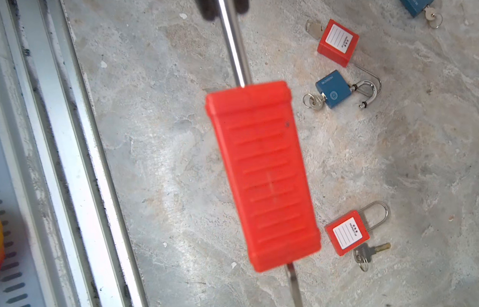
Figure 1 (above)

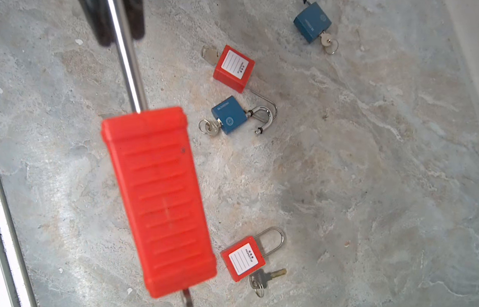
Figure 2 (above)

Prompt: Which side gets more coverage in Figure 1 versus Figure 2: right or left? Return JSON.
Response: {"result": "left"}

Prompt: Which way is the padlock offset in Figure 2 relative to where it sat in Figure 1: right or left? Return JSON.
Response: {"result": "left"}

